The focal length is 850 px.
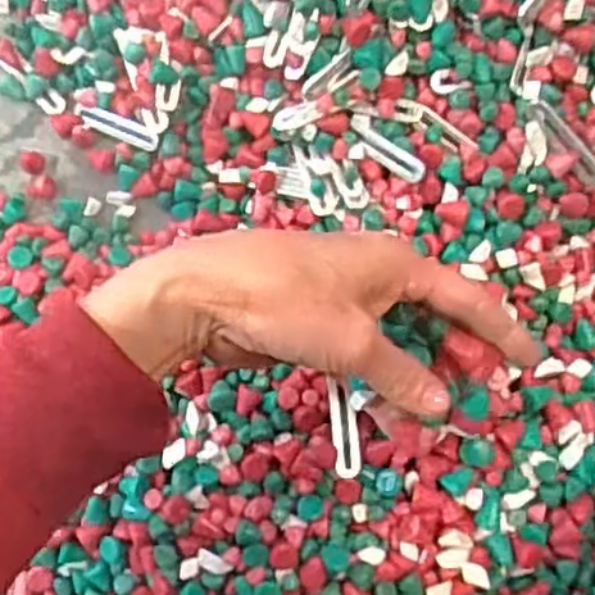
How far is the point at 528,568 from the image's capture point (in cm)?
42.8

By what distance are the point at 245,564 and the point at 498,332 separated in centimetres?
18.3

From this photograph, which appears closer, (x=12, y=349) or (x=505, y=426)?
(x=12, y=349)

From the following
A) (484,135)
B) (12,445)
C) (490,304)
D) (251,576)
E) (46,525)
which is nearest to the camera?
(12,445)

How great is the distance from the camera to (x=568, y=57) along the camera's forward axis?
46.3 centimetres

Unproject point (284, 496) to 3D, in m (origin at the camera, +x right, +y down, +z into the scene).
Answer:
(-0.007, 0.104, 0.441)

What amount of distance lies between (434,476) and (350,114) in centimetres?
20.2

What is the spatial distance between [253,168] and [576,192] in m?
0.18

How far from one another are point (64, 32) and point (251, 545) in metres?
0.32

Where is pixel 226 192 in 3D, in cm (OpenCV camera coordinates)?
(-4.3, -6.2, 50.8)

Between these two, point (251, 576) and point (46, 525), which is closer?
point (46, 525)

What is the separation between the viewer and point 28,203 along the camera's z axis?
51.4cm

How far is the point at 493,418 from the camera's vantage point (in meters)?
0.45

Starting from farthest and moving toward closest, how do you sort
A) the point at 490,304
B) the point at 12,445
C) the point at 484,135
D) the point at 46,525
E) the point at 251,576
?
the point at 484,135
the point at 251,576
the point at 490,304
the point at 46,525
the point at 12,445

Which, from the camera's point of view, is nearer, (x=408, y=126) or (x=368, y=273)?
(x=368, y=273)

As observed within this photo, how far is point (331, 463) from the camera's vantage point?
436 mm

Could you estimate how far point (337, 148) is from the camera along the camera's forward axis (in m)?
0.47

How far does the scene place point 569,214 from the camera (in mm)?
472

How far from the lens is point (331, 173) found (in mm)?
476

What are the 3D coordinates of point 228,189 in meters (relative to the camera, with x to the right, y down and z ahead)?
(-0.041, -0.065, 0.508)

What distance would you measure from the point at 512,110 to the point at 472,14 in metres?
0.06

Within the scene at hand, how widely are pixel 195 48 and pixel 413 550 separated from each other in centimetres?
29.9

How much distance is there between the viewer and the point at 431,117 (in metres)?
0.47
